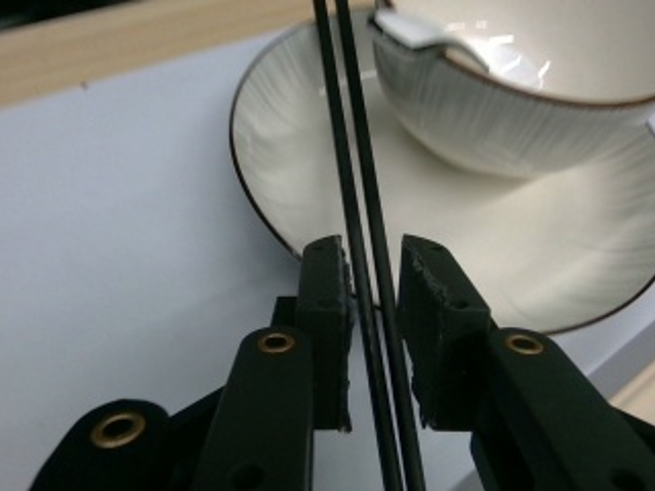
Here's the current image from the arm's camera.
straight-line distance the white bowl located at (514, 123) to the surface at (326, 459) (centimeters): 12.1
pixel of the white spoon: (412, 29)
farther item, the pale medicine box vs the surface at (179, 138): Can't see any pale medicine box
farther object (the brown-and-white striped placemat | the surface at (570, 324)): Not in this picture
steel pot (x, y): Not in this picture
estimated 3D distance, the white ribbed plate located at (555, 236) to the surface at (539, 326) (centimeters): 5.5
